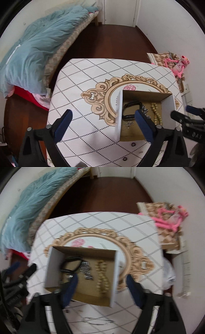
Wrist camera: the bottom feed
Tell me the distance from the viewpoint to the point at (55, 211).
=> 994 mm
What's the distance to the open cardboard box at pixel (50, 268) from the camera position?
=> 185 mm
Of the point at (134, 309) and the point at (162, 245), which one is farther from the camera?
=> the point at (162, 245)
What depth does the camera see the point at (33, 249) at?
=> 284 mm
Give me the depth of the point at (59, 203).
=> 1054 mm
